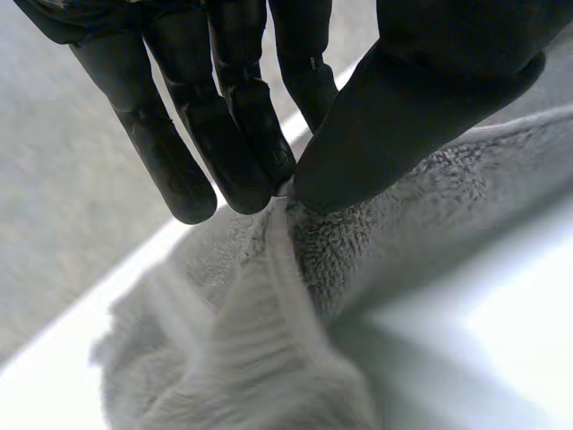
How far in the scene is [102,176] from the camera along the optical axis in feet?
1.887

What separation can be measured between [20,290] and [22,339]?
0.078 meters

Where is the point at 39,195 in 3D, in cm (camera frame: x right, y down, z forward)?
(-37.9, -3.4, 53.4)

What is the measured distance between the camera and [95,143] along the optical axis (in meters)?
0.566

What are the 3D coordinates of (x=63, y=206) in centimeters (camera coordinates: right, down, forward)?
(-35.4, -1.8, 55.0)

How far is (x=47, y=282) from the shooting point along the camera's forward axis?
1.798 feet

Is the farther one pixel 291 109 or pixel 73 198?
pixel 291 109

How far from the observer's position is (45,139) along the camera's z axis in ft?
1.744

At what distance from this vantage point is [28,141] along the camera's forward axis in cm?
52.2

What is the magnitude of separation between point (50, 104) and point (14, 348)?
37.7 cm

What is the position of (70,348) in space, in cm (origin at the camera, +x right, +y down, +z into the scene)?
(-29.1, 17.6, 46.7)

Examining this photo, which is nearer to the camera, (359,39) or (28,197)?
(28,197)

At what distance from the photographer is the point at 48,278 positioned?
549 mm

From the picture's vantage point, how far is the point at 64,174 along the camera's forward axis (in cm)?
54.8

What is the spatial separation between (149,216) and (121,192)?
0.061 meters

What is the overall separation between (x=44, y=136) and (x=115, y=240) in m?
0.191

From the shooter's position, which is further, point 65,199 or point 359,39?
point 359,39

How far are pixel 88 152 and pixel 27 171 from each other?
8.8cm

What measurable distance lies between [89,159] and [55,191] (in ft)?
0.230

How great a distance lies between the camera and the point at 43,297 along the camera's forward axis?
0.547 meters

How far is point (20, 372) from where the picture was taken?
1.637ft
